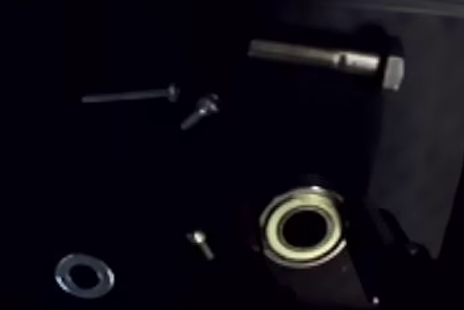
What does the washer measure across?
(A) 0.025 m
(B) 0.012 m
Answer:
(A)
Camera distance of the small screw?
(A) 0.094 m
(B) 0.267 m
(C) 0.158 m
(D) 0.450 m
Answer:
(C)
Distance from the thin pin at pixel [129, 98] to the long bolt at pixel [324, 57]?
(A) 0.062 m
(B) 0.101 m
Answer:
(A)
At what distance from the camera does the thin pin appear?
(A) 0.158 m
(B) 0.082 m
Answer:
(A)
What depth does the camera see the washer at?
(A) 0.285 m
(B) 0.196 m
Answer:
(B)
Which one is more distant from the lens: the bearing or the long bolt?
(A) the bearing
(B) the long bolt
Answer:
(A)
